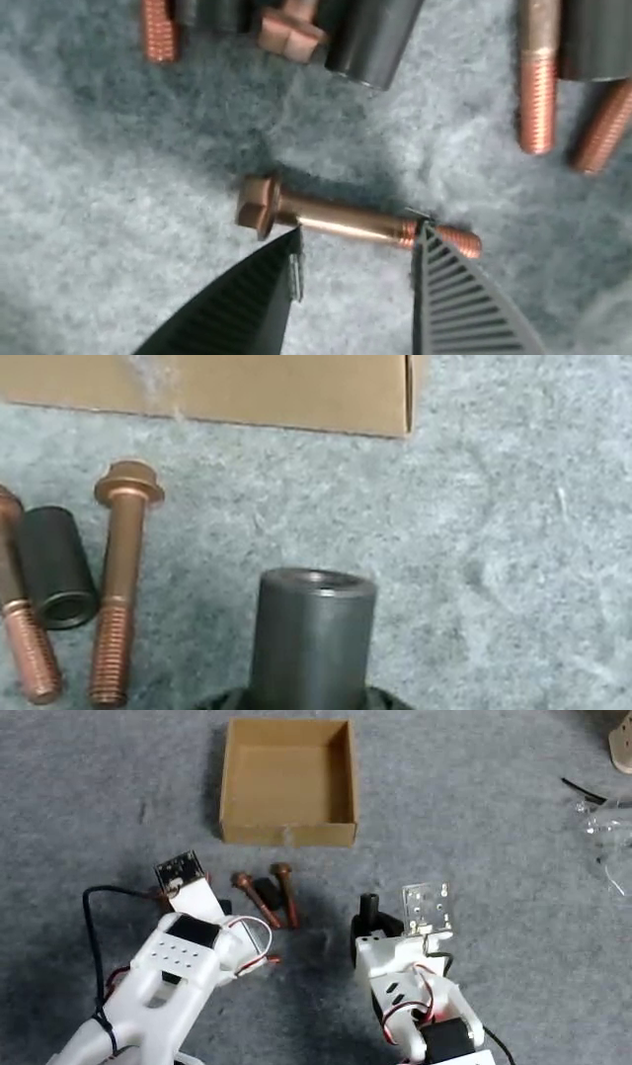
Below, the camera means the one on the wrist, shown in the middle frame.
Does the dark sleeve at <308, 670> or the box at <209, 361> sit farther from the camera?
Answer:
The box
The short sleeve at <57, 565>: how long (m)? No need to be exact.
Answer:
Around 0.04 meters
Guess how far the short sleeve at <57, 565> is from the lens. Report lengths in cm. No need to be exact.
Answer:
Around 21 centimeters
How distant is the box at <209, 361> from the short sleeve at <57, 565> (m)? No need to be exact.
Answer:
Around 0.07 meters
